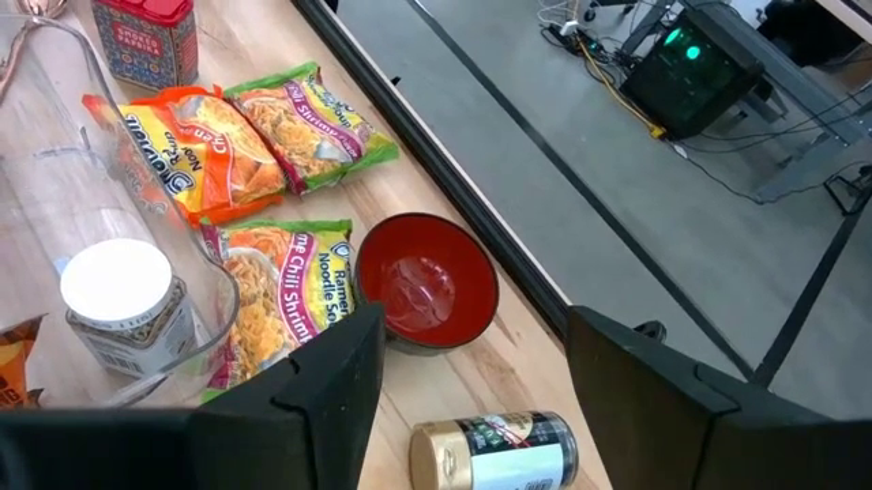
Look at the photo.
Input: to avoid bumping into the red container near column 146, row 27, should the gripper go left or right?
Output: Right
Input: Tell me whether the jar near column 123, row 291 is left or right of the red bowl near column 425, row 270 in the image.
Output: Left
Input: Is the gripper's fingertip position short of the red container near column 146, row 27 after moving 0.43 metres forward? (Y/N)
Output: N
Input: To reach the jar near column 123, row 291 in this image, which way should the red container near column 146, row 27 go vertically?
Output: Down
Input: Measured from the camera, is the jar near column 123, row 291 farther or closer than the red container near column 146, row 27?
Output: Closer
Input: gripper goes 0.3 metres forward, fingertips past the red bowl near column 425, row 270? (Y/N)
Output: Y
